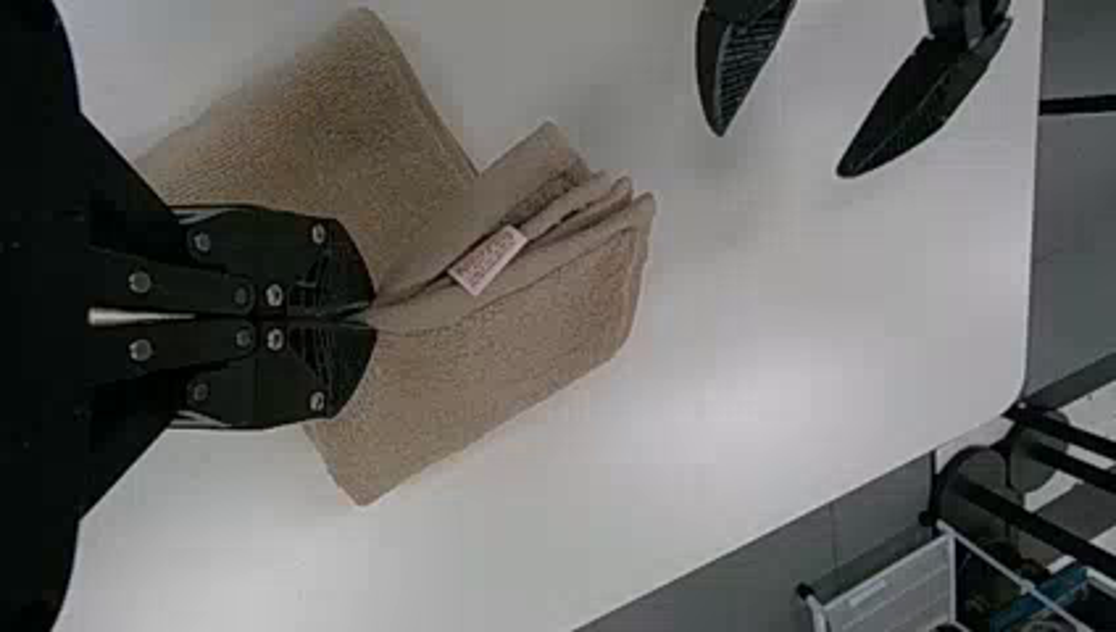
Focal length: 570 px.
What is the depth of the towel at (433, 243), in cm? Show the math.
Real span ≈ 23.4 cm
Edges: (310, 47), (533, 402)
Apparent span = √((533 - 310)² + (402 - 47)²) = 419 px
Distance = focal length × real span / apparent span = 570 × 23.4 / 419 = 31.8 cm
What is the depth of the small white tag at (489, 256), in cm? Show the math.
Real span ≈ 4.3 cm
Edges: (461, 285), (517, 229)
Apparent span = √((517 - 461)² + (285 - 229)²) = 79 px
Distance = focal length × real span / apparent span = 570 × 4.3 / 79 = 31.0 cm
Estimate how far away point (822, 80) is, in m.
0.402
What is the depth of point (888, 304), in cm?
47.6
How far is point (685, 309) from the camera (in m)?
0.412
